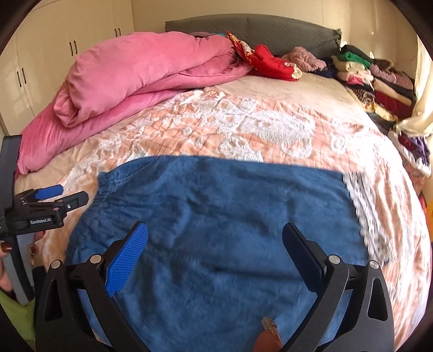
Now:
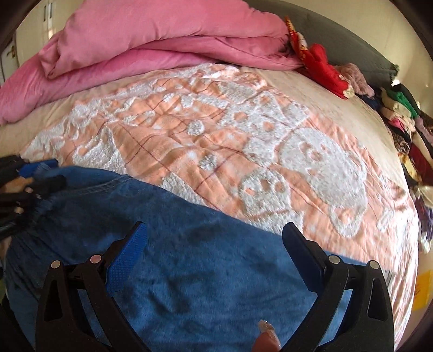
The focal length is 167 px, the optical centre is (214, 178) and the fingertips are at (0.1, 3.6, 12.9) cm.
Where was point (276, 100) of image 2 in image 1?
[231, 102]
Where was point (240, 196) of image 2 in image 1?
[220, 152]
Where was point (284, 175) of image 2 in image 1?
[242, 136]
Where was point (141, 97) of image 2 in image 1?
[147, 125]
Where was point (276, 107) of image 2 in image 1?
[232, 106]
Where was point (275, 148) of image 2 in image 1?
[236, 128]
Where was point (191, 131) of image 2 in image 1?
[185, 133]
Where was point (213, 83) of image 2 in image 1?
[188, 105]
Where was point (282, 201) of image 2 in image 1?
[245, 148]
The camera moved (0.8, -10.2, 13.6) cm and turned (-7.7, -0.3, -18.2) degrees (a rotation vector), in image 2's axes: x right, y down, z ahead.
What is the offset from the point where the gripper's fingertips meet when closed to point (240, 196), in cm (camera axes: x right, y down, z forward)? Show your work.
Match in image 1: (220, 152)
Lens distortion: small
With the camera's turn undone = (220, 152) rotated by (7.7, 0.3, 18.2) degrees = (233, 132)
Parallax in y = 132 - 196 = -64 px
Pixels from centre = 132 - 178 = -46 px
Depth = (focal length · move down - pixels from centre · move ahead) / parallax = (167 · (-10.2) - (-46) · 13.6) / (-64) = (-1703.4 - (-625.6)) / (-64) = -1077.8 / (-64) = 16.8 cm
Right of the camera = (x - centre x) · depth / focal length = (240 - 214) · 16.8 / 167 = 2.6 cm
Down from the camera = (y - centre y) · depth / focal length = (196 - 178) · 16.8 / 167 = 1.8 cm
From the fingertips = (right, down, depth) - fingertips = (2.6, 1.8, 16.8) - (0.1, 3.6, 12.9) = (2.5, -1.8, 3.9) cm
Between the fingers? no
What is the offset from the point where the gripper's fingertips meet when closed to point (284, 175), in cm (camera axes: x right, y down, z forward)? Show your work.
Match in image 1: (242, 136)
Lens distortion: small
With the camera's turn undone = (242, 136) rotated by (7.7, 0.3, 18.2) degrees = (260, 123)
Parallax in y = 123 - 175 = -52 px
Pixels from centre = 123 - 178 = -55 px
Depth = (focal length · move down - pixels from centre · move ahead) / parallax = (167 · (-10.2) - (-55) · 13.6) / (-52) = (-1703.4 - (-748)) / (-52) = -955.4 / (-52) = 18.4 cm
Right of the camera ≈ 8.2 cm
Down from the camera ≈ -0.3 cm
From the fingertips = (right, down, depth) - fingertips = (8.2, -0.3, 18.4) - (0.1, 3.6, 12.9) = (8.1, -3.9, 5.5) cm
Between the fingers? no
